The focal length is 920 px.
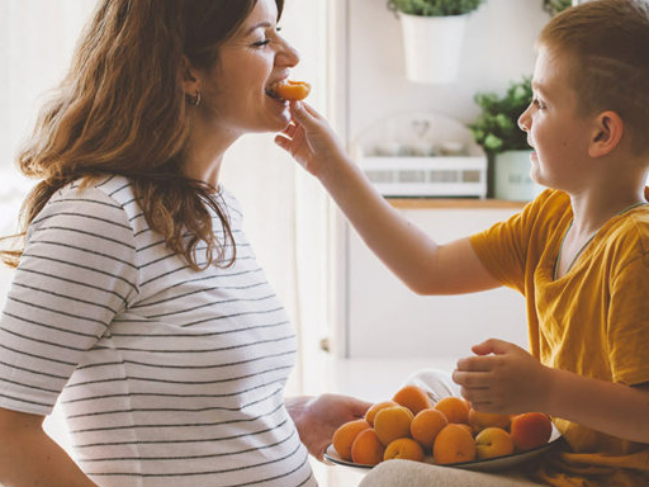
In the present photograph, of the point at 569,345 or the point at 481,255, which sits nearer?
the point at 569,345

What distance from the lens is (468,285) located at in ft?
4.40

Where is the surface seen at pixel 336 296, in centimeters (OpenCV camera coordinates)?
(3, 14, 248)

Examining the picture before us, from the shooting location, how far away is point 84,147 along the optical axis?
1149mm

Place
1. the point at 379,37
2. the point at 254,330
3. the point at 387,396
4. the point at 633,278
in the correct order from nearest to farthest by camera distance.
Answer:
the point at 633,278 < the point at 254,330 < the point at 387,396 < the point at 379,37

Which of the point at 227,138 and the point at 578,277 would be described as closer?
the point at 578,277

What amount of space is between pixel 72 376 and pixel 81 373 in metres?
0.02

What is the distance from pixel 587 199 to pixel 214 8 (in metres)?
0.53

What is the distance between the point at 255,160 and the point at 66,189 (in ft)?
4.55

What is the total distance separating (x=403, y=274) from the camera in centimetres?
138

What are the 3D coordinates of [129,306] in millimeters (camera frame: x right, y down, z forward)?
(-220, 71, 1059)

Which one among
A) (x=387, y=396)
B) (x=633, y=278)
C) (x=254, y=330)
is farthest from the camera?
(x=387, y=396)

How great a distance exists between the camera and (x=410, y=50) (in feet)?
7.84

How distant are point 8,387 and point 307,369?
60.9 inches

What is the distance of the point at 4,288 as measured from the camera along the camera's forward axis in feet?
7.95

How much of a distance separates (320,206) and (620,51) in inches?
62.7

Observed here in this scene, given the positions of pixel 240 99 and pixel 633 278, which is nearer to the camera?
pixel 633 278

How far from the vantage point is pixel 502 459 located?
1028 millimetres

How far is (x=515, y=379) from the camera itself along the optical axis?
3.09ft

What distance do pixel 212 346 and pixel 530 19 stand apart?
5.69 feet

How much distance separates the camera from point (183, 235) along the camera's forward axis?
1095 mm

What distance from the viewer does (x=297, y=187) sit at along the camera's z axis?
2506 mm

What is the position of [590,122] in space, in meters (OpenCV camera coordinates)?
(0.31, -0.14, 1.05)
